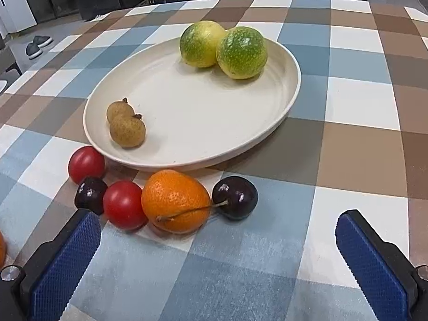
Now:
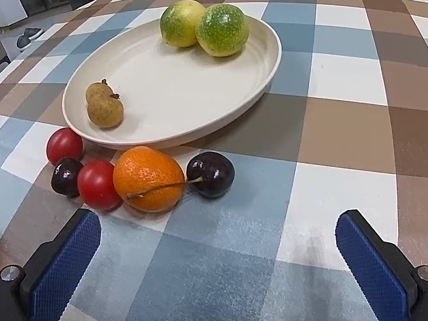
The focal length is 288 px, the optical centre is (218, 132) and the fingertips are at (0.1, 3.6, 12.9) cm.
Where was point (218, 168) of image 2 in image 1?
[243, 192]
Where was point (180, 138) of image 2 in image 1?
[205, 161]
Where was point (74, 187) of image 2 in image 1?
[98, 207]
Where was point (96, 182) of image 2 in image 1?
[123, 203]
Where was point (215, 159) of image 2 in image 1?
[240, 183]
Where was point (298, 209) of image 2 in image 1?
[316, 232]
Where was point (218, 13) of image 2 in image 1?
[239, 36]
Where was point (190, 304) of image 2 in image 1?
[215, 320]
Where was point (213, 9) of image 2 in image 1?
[234, 32]
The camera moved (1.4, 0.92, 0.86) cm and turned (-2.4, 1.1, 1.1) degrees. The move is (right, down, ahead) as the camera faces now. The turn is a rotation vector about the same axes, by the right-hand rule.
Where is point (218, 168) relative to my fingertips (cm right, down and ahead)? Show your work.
In image 1: (243, 192)
Lens distortion: small
Corrected for the turn = (243, 192) rotated by (2.4, -1.1, -1.1) degrees = (238, 179)
Parallax in x = 238 - 218 = 20 px
Pixels from centre = 238 - 218 = 20 px
Depth = (focal length · move right - pixels from centre · move ahead) / parallax = (288 · 1.4 - 20 · 0.86) / 20 = (403.2 - 17.2) / 20 = 386 / 20 = 19.3 cm
Right of the camera = (x - centre x) · depth / focal length = (218 - 218) · 19.3 / 288 = 0.0 cm
Down from the camera = (y - centre y) · depth / focal length = (168 - 132) · 19.3 / 288 = 2.4 cm
Offset = (right, down, depth) - fingertips = (0.0, 2.4, 19.3) - (0.1, 3.6, 12.9) = (-0.1, -1.2, 6.4) cm
Would the fingertips close on that exact spot? no
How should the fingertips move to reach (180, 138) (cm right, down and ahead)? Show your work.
In image 1: (205, 161)
Lens distortion: small
Corrected for the turn = (205, 161) rotated by (2.4, -1.1, -1.1) degrees = (200, 149)
Parallax in x = 200 - 180 = 20 px
Pixels from centre = 200 - 218 = -18 px
Depth = (focal length · move right - pixels from centre · move ahead) / parallax = (288 · 1.4 - (-18) · 0.86) / 20 = (403.2 - (-15.48)) / 20 = 418.68 / 20 = 20.9 cm
Right of the camera = (x - centre x) · depth / focal length = (180 - 218) · 20.9 / 288 = -2.8 cm
Down from the camera = (y - centre y) · depth / focal length = (138 - 132) · 20.9 / 288 = 0.4 cm
Offset = (right, down, depth) - fingertips = (-2.8, 0.4, 20.9) - (0.1, 3.6, 12.9) = (-2.9, -3.2, 8.0) cm
Would the fingertips close on that exact spot? no
